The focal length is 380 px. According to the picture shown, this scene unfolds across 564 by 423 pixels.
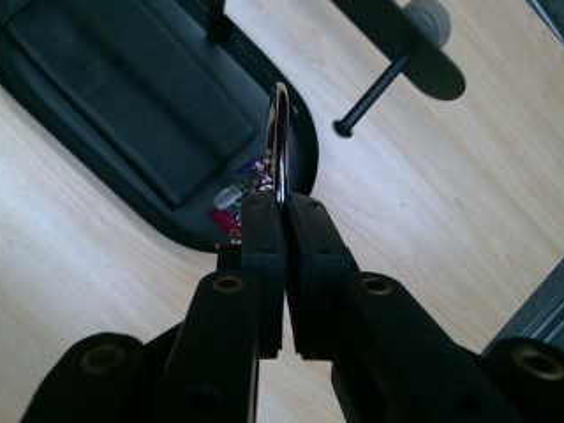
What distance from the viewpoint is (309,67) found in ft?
1.092

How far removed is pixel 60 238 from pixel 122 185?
0.067m

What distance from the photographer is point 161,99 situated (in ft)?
0.998

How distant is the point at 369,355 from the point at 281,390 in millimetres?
312

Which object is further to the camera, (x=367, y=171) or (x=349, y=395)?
(x=367, y=171)

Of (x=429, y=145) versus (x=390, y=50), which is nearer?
(x=390, y=50)

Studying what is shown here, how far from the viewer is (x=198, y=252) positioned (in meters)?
0.321

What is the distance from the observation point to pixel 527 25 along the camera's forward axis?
374 millimetres

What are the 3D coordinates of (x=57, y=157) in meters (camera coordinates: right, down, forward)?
(-0.181, -0.043, 0.293)

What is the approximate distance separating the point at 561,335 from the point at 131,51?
1443mm

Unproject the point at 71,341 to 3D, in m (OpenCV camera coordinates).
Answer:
(-0.175, 0.108, 0.303)

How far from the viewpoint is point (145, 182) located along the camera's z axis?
0.984 ft

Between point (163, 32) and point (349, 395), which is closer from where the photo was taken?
point (349, 395)

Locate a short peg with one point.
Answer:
(372, 92)

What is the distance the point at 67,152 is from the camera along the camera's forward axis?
0.966ft

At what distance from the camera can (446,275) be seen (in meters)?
0.371

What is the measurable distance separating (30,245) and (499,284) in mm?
422

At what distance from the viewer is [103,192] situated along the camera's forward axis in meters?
0.302
